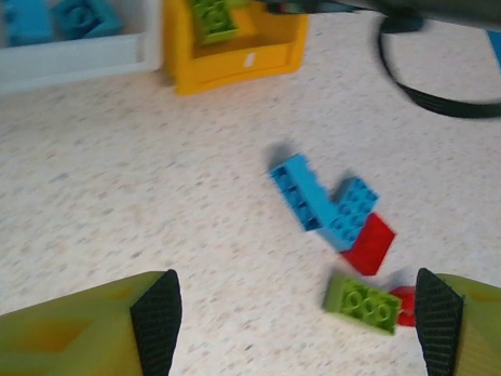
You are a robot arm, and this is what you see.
If you kept only the pixel columns with index above width / 2, would the blue lego seen at column 84, row 15 still be visible?

no

If this image is rotated 90 degrees clockwise, would the lime green lego seen at column 353, row 299 end up below or above the gripper?

below

If I crop a thin strip at a time from the right side, which of the lime green lego seen at column 353, row 299 or the blue lego seen at column 84, row 15 stays in the picture longer?

the blue lego

Which side edge, right or left, would the red lego seen at column 365, row 256 leave the frame through if it took the longest horizontal path out?

left

